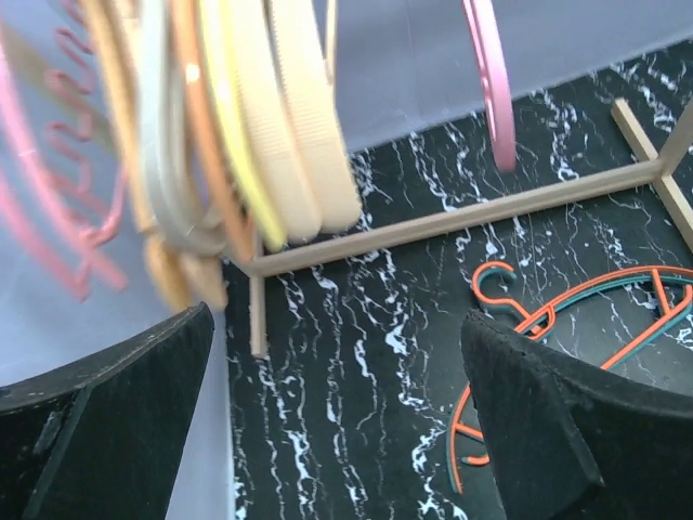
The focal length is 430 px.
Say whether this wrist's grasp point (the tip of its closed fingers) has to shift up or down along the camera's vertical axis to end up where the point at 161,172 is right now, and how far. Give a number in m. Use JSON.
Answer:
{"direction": "up", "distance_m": 0.058}

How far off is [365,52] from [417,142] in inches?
6.81

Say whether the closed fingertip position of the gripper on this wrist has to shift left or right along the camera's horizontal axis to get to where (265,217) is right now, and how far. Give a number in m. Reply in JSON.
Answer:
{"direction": "left", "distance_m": 0.032}

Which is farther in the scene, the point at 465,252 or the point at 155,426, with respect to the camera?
the point at 465,252

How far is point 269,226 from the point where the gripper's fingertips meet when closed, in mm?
69

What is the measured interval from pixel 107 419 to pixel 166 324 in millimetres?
41

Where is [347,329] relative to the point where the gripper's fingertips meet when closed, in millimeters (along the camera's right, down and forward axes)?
(14, 77, 463)

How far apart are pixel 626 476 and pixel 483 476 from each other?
49.2 cm

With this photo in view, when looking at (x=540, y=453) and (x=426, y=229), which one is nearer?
(x=540, y=453)

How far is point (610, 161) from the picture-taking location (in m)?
0.607

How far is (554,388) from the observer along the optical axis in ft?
0.272

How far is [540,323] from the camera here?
1.757 ft

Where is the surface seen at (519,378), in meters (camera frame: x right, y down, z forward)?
(0.042, 0.027, 0.099)

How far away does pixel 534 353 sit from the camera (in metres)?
0.099

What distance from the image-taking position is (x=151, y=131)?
181 millimetres

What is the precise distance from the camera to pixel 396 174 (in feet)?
2.311

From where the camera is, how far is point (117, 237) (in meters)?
0.511

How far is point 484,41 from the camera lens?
178 mm

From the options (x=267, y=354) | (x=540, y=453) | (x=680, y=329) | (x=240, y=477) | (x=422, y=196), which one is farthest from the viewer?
(x=422, y=196)

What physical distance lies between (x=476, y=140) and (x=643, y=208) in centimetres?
25.6

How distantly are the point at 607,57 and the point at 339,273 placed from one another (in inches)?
21.67

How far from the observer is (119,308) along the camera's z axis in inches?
19.16

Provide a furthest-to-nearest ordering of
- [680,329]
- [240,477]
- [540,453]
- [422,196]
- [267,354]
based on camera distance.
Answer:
[422,196], [267,354], [240,477], [680,329], [540,453]

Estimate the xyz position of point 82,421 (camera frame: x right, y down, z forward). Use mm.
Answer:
(-47, 29, 77)

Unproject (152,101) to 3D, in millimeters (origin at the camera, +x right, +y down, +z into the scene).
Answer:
(-79, -69, 179)

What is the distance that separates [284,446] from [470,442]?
0.240 meters

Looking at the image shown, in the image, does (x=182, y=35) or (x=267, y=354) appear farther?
(x=267, y=354)
